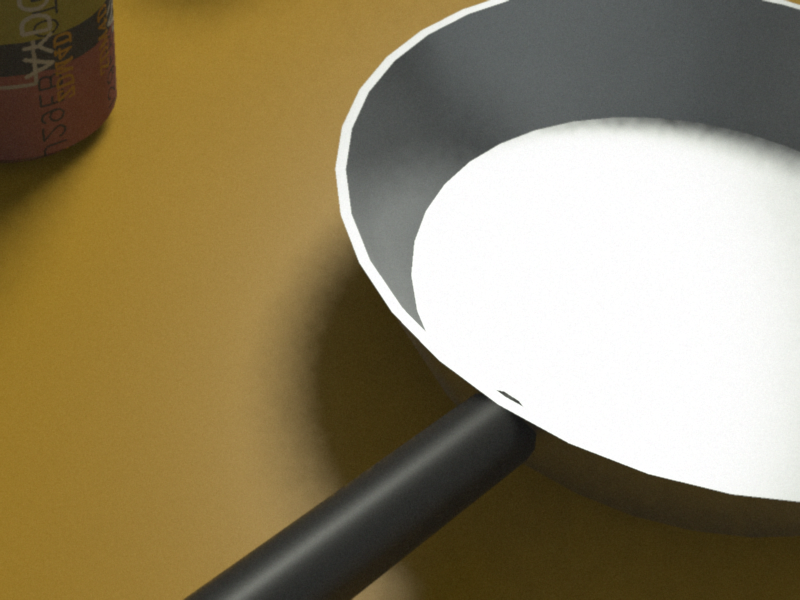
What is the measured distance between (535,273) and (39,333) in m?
0.16

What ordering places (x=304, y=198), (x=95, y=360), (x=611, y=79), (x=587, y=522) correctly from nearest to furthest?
(x=587, y=522) → (x=95, y=360) → (x=304, y=198) → (x=611, y=79)

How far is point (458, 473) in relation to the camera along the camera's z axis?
0.36m

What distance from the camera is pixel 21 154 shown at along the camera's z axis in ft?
1.63

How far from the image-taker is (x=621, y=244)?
499 millimetres

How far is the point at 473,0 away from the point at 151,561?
11.82 inches

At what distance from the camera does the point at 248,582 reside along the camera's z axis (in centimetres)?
31.7

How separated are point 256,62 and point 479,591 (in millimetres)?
245

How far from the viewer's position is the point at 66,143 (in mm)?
504

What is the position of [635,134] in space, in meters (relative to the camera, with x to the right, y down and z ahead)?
(0.085, -0.060, 0.544)

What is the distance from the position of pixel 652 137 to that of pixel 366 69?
11.0 centimetres

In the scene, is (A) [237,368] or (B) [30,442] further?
(A) [237,368]

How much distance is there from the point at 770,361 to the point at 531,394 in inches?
3.10

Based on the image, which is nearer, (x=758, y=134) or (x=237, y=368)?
(x=237, y=368)

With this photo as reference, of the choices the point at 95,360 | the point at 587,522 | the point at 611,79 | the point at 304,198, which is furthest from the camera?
the point at 611,79

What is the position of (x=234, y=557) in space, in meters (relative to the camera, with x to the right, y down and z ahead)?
(-0.044, 0.068, 0.397)

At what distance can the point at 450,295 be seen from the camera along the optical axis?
473 millimetres

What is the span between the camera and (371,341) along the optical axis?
0.46 meters

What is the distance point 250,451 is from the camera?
42.4 centimetres

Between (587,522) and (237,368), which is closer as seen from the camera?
(587,522)

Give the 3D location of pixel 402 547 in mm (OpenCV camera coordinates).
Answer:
(1, 57, 348)

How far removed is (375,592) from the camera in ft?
1.29

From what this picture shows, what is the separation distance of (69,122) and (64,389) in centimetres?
10.7
